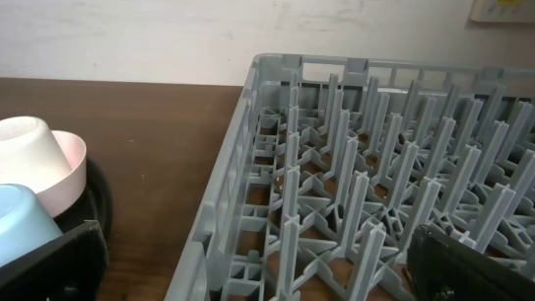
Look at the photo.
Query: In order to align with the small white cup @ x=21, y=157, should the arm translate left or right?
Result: Left.
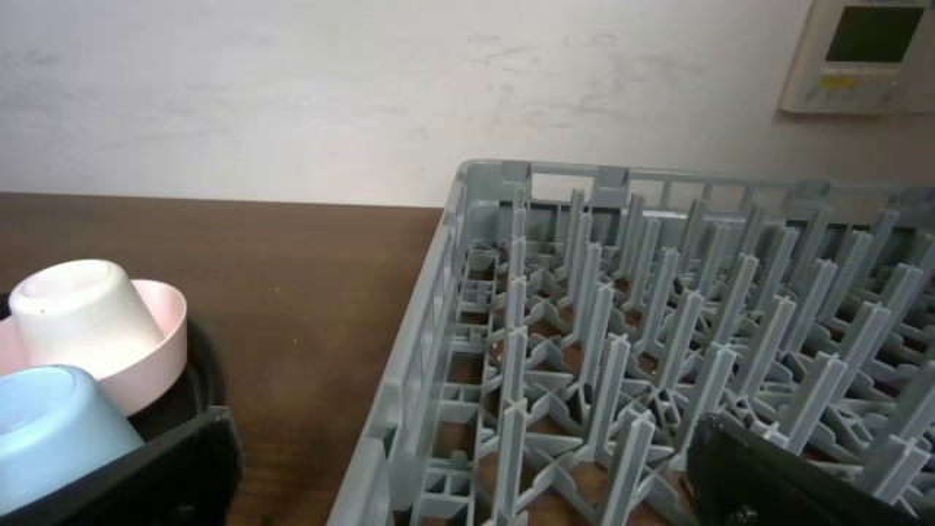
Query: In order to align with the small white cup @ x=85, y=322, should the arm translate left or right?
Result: Left.
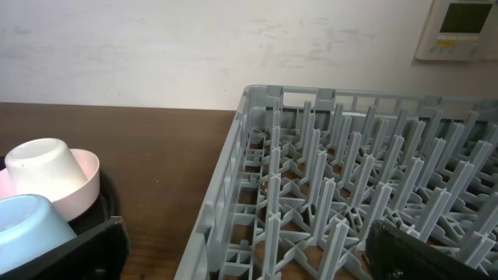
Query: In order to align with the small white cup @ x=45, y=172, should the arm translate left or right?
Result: Left.
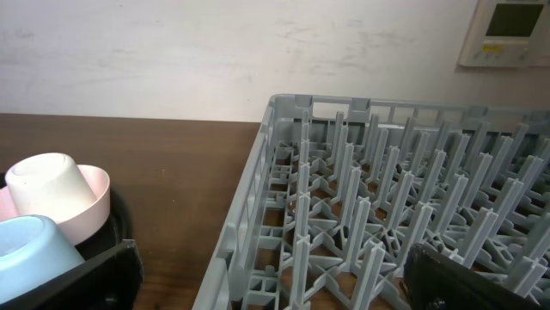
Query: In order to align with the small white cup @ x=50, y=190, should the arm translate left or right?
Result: Left.
